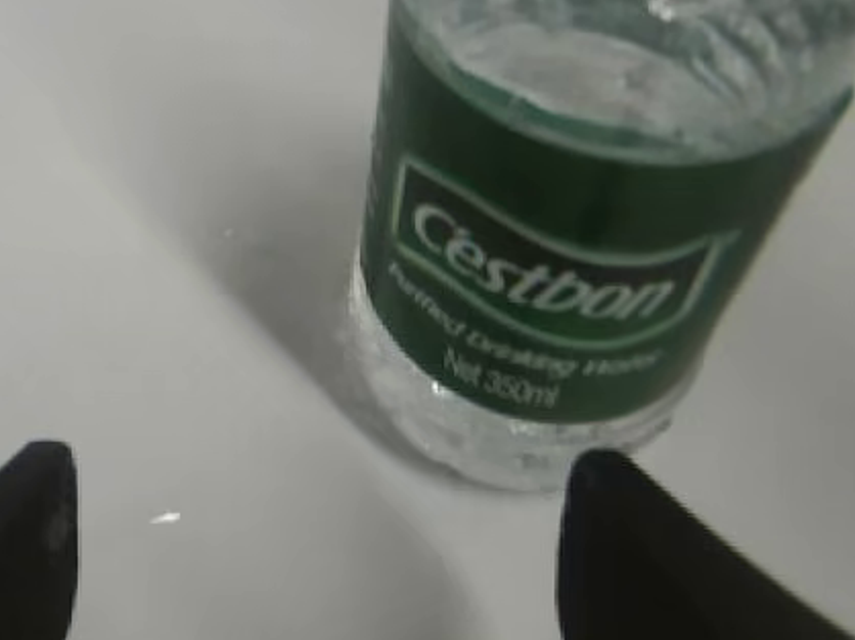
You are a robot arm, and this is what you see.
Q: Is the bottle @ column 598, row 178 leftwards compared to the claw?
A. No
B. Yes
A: A.
